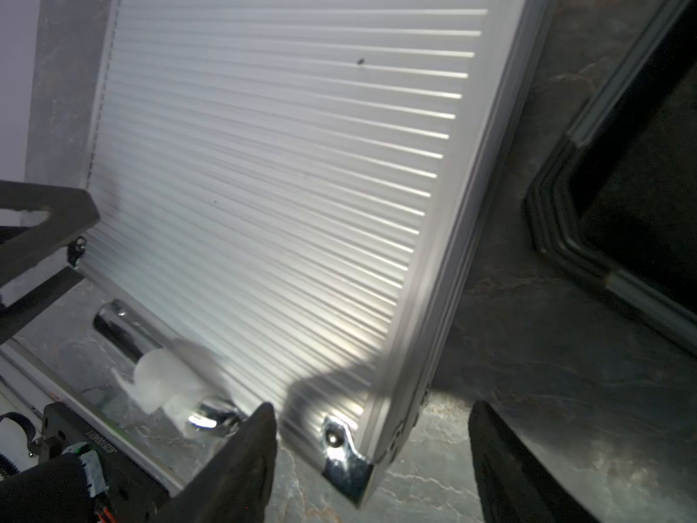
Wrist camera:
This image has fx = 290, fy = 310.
Say the depth of the handle at (155, 352). (in centimetres) Leave out the unit.
12.4
Judging from the image, how far is the handle at (155, 352) from point (412, 362) (centimetres)? Leave out the unit.
10.4
Where along the depth axis is point (81, 340), counting from the camera (centimetres)? Leave out the unit.
31.8
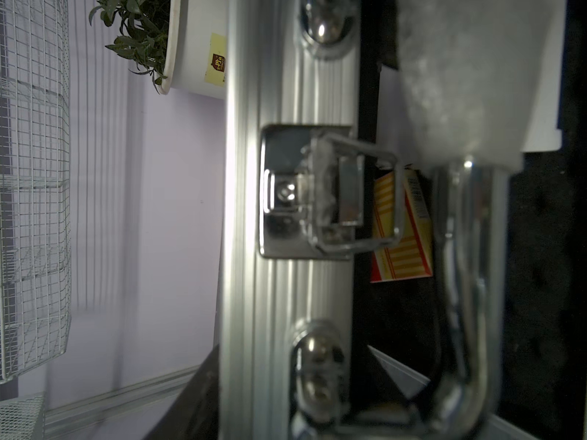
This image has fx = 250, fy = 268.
Say the depth of point (75, 146). (in centimetres) Leave out the unit.
42.5
Judging from the image, how far is point (75, 146) from point (128, 130) (centimetres)? Leave out the unit.
8.8
Where along the depth axis is point (567, 101), counting from the camera (centimetres)? Leave out the unit.
12.9
